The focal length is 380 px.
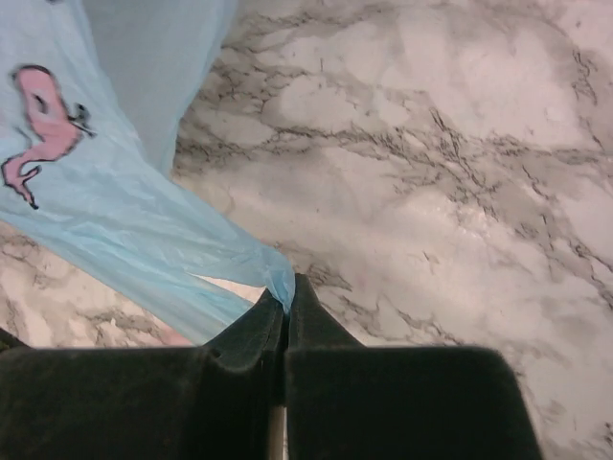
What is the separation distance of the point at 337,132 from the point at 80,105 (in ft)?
0.620

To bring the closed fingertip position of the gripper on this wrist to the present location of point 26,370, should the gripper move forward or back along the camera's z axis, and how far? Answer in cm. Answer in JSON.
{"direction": "back", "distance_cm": 11.6}

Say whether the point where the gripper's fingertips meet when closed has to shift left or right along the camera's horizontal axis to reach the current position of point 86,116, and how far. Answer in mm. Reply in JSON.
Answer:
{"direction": "left", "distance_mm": 97}

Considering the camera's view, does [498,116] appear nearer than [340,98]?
Yes

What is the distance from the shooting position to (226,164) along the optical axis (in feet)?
1.087

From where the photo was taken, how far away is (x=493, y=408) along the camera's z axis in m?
0.030

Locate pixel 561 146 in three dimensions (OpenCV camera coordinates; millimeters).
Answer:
(183, -62, 269)

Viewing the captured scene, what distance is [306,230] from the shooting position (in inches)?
12.44

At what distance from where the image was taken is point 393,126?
0.297m

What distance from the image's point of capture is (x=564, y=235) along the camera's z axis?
0.270m

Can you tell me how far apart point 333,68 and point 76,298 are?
0.331 meters

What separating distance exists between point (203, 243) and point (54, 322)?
310 mm

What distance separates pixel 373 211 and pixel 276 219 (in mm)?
82

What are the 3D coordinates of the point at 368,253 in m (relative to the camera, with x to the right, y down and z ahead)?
(0.048, 0.017, 0.304)

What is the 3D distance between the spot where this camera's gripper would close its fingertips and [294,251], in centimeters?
17.0

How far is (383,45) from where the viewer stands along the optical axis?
11.69 inches

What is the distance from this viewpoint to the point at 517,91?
275mm

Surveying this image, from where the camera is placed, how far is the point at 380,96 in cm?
29.9

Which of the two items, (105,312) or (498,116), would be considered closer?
(498,116)

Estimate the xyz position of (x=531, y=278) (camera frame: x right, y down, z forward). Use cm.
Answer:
(16.5, 3.4, 27.6)

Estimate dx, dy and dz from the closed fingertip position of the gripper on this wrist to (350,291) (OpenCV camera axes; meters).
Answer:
(0.040, 0.029, 0.160)

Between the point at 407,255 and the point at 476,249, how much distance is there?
2.02 inches

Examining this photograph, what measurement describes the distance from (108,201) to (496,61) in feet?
0.917

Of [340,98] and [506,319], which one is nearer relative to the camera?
[506,319]

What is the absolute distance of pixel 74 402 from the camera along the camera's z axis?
0.102ft
